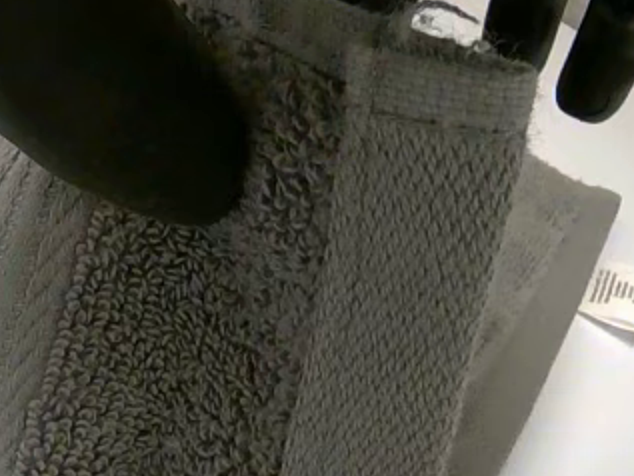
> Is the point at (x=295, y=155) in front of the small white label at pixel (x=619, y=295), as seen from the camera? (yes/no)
yes
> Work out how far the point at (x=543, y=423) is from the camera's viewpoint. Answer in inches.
roughly 9.4 inches
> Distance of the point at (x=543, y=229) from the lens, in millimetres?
roughly 316 millimetres
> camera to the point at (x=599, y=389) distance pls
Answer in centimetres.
roughly 26.1 centimetres
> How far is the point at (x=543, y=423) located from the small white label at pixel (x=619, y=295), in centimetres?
roughly 9.6 centimetres
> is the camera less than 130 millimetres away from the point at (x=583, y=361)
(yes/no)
no
